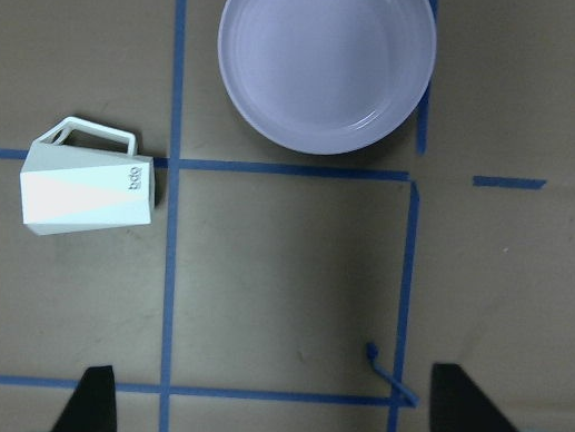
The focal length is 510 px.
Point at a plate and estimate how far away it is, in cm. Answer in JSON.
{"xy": [327, 32], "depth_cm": 48.8}
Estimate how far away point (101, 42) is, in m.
0.49
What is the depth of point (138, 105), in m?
0.50
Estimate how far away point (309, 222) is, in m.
0.52
